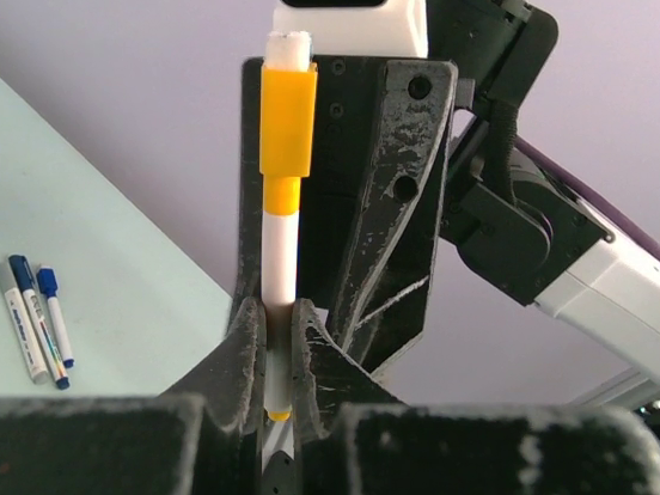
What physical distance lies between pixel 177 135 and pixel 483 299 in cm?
45.4

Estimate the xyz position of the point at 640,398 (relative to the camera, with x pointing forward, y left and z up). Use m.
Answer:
(0.647, -0.374, -0.183)

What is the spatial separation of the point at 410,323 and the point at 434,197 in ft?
0.161

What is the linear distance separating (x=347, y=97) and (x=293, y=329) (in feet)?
0.317

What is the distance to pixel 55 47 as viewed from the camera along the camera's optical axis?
654mm

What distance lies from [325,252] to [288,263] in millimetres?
71

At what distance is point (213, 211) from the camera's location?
0.697 metres

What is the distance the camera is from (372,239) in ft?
0.530

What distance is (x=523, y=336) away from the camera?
685 mm

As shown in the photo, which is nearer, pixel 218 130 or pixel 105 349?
pixel 105 349

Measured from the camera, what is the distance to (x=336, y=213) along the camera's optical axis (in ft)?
0.646

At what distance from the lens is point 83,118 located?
68.1 centimetres

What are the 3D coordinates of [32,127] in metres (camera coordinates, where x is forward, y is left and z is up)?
(0.615, 0.373, 0.151)

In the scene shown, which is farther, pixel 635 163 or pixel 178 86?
pixel 178 86

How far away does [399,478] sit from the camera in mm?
32

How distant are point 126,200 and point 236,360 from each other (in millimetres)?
621

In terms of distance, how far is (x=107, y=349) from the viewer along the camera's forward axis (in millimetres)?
480

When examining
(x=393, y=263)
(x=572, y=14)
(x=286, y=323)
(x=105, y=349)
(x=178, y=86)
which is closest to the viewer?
(x=286, y=323)

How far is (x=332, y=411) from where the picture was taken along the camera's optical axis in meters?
0.074

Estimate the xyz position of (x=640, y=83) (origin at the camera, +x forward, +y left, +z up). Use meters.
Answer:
(0.574, -0.331, 0.176)

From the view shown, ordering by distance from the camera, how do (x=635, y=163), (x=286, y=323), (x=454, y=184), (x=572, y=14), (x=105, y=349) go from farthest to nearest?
(x=635, y=163) → (x=572, y=14) → (x=105, y=349) → (x=454, y=184) → (x=286, y=323)

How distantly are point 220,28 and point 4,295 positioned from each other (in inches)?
15.47

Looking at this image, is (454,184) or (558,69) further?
(558,69)
